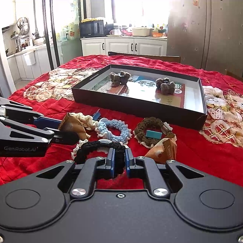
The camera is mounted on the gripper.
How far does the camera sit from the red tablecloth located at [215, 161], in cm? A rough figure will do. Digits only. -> 19
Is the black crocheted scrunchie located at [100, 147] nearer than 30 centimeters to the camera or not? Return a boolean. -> True
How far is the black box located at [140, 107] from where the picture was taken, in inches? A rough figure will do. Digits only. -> 11
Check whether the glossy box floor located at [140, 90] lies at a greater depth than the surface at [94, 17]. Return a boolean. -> False
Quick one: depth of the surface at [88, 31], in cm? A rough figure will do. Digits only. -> 180
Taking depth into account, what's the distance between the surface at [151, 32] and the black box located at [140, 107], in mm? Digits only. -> 1912
